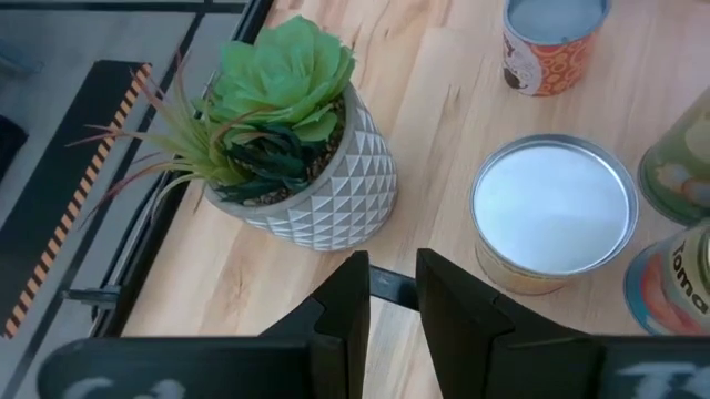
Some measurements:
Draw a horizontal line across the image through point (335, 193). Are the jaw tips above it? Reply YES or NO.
NO.
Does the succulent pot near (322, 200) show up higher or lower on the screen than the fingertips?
Higher.
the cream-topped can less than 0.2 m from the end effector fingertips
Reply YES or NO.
YES.
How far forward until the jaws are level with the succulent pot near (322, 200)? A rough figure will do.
0.13 m.
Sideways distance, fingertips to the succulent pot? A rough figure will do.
Left: 0.03 m.
